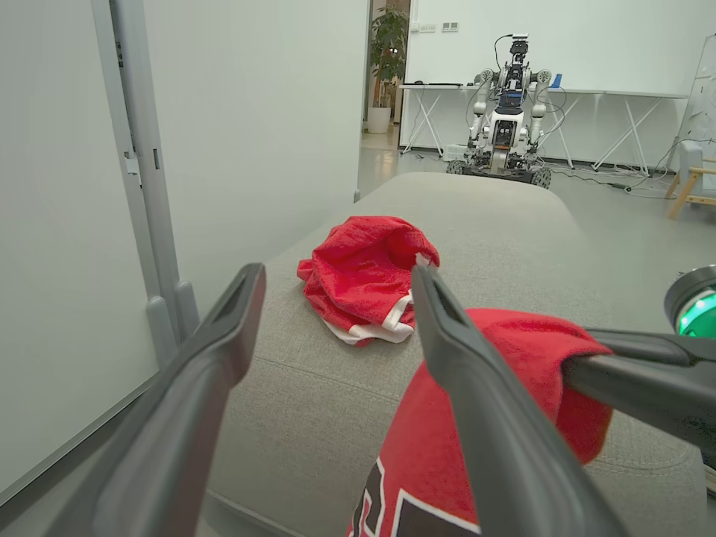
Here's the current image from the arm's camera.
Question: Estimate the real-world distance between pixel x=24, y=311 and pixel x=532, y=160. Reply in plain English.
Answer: The 3D distance between pixel x=24, y=311 and pixel x=532, y=160 comes to 256.0 centimetres.

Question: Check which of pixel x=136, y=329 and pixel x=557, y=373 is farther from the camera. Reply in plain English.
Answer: Between pixel x=136, y=329 and pixel x=557, y=373, the greater distance from the camera belongs to pixel x=136, y=329.

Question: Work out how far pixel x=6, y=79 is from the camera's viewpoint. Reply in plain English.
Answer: The estimated depth of pixel x=6, y=79 from the camera is 36.6 centimetres.

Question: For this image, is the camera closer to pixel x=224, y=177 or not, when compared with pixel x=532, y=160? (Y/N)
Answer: Y

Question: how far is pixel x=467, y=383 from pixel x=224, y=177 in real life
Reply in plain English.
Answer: As the crow flies, pixel x=224, y=177 to pixel x=467, y=383 is 77.3 centimetres.

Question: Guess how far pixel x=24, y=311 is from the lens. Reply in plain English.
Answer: The depth of pixel x=24, y=311 is 43.9 centimetres.

